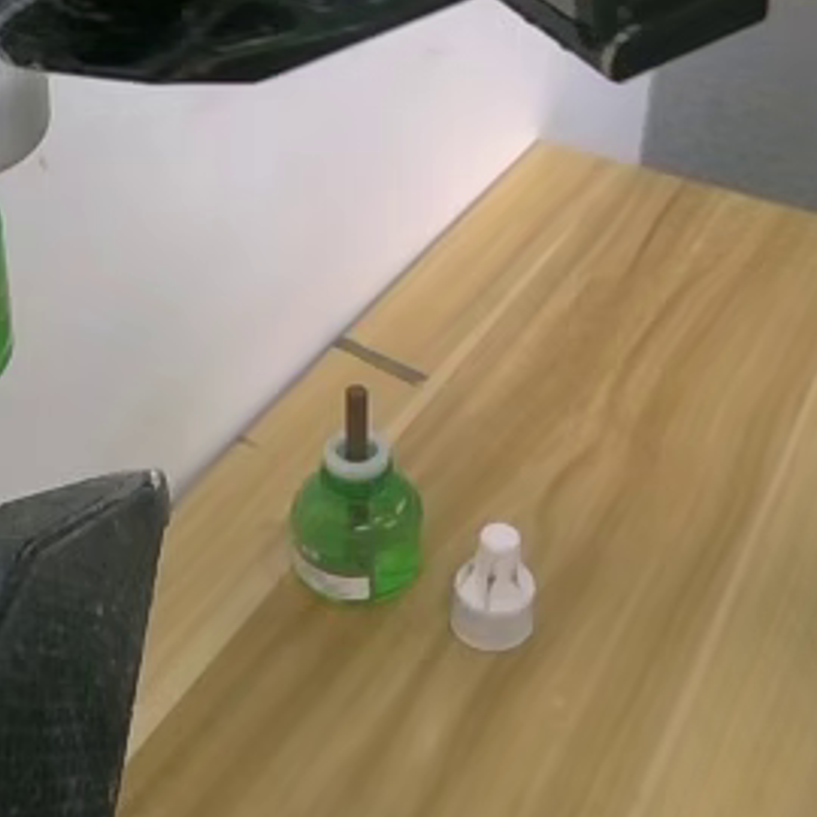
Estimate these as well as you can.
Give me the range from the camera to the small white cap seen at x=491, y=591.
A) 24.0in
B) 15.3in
B) 15.3in
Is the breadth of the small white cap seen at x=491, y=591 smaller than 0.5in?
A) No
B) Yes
A) No
